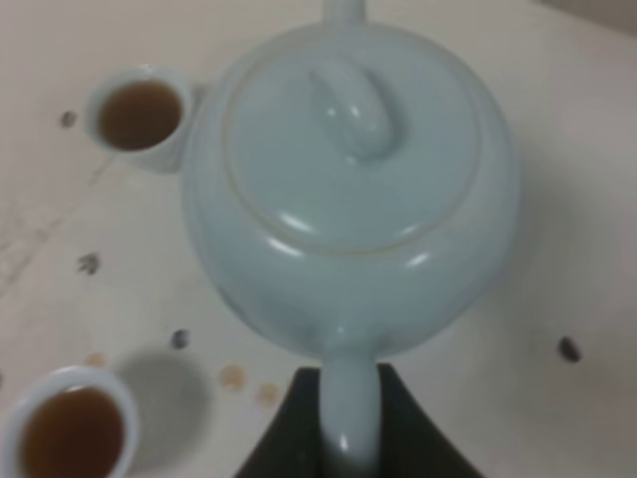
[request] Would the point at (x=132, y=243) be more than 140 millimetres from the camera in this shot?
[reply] Yes.
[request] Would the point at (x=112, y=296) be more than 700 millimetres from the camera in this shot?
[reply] No.
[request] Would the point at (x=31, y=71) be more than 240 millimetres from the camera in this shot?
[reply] Yes.
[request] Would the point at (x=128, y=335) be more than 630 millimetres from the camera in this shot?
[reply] No.
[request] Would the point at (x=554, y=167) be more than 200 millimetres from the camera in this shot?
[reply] Yes.
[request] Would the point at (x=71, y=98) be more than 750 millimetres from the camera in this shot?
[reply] No.
